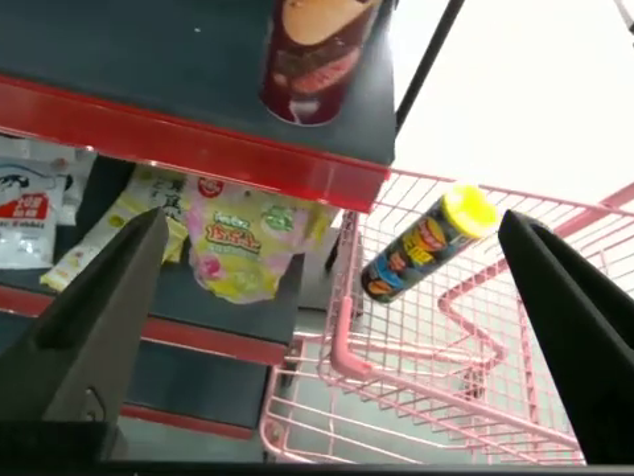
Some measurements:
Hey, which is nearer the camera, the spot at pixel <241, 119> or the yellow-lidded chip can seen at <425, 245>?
The spot at pixel <241, 119>
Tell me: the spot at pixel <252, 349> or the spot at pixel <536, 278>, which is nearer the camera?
The spot at pixel <536, 278>
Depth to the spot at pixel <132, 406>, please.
92.2 cm
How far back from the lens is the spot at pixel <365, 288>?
63.2 cm
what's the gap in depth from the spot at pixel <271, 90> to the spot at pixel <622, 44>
247.1 cm
